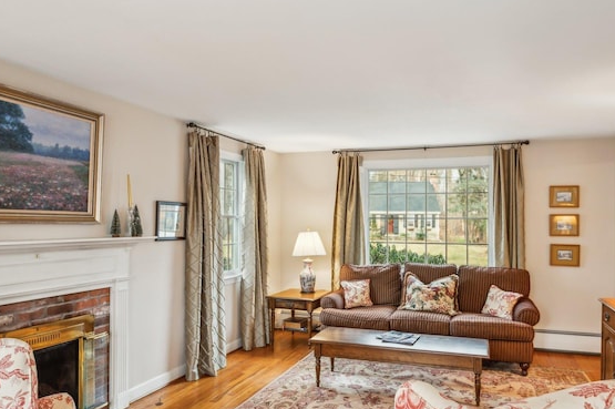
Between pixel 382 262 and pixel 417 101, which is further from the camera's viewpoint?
pixel 382 262

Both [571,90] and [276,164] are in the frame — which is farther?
[276,164]

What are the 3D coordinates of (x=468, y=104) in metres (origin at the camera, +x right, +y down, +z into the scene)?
(1.31, -0.81, 3.93)

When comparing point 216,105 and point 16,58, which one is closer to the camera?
point 16,58

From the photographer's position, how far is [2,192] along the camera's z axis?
9.52 ft

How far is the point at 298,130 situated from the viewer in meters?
5.06

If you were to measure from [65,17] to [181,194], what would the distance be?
248cm

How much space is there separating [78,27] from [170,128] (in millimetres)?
2087

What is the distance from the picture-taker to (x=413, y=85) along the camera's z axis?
3404 millimetres

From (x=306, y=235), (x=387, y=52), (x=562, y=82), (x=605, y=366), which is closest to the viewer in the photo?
(x=387, y=52)

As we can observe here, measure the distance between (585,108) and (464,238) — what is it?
2456 millimetres

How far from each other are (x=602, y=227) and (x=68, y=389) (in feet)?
18.0

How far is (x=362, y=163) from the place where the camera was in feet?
21.0

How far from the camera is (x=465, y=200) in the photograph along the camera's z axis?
611 centimetres

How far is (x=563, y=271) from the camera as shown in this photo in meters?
5.50

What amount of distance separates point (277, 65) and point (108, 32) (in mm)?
983

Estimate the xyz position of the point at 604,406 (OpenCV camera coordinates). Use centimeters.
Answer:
(74, 50, 119)

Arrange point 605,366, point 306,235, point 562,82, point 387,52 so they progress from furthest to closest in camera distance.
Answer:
point 306,235
point 605,366
point 562,82
point 387,52

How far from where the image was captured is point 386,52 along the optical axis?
272cm

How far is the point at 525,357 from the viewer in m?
4.58

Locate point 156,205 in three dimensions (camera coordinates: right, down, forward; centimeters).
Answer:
(-134, 1, 425)

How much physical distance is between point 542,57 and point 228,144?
11.5ft

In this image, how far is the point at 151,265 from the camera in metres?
4.21
